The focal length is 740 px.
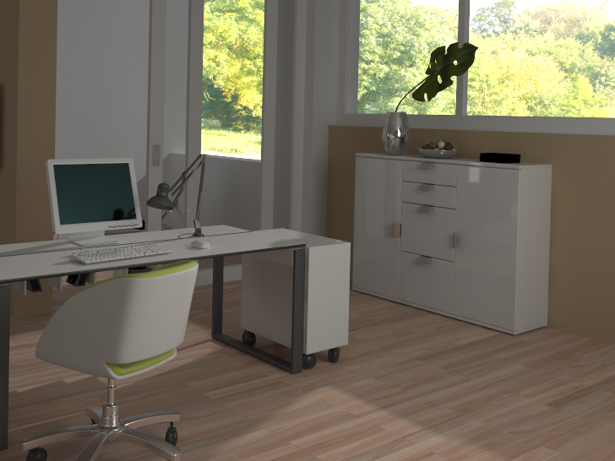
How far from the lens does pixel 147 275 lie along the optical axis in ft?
8.76

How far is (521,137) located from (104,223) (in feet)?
9.41

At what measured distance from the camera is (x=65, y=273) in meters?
3.19

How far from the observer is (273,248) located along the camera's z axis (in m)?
3.88

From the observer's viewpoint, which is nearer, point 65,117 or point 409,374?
point 409,374

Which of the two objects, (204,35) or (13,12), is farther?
(204,35)

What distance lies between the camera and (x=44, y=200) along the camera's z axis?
16.6 ft

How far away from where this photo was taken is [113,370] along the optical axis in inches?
109

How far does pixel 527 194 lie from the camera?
4.78 metres

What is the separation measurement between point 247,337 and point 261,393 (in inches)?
29.0

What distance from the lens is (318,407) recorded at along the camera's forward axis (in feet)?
12.0

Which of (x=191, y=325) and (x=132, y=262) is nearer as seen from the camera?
(x=132, y=262)

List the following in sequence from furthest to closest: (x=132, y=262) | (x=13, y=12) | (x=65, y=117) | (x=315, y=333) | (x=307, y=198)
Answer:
(x=65, y=117) → (x=307, y=198) → (x=13, y=12) → (x=315, y=333) → (x=132, y=262)

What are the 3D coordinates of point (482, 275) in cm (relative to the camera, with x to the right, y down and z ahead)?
(117, 30, 501)

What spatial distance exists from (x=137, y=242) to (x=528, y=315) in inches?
101

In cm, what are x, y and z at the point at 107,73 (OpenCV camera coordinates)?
(-224, -175, 822)

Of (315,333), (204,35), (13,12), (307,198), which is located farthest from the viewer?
(307,198)

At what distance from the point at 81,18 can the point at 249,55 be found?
2827 mm

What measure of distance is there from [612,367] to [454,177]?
1.55 meters

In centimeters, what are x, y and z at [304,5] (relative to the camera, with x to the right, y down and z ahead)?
(-3, -199, 642)

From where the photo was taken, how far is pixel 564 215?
16.1ft

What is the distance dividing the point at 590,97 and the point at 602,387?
189 centimetres

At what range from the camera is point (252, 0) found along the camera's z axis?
603 centimetres
